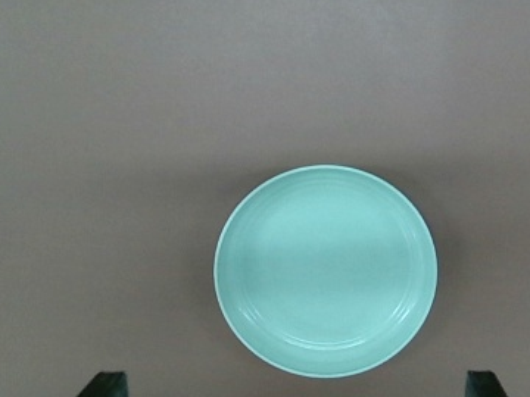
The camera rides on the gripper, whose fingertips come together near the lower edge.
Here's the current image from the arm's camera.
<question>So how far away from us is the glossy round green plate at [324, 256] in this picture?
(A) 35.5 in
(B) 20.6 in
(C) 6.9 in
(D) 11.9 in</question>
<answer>B</answer>
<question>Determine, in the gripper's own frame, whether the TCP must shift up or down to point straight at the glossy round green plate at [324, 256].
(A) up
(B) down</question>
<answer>B</answer>
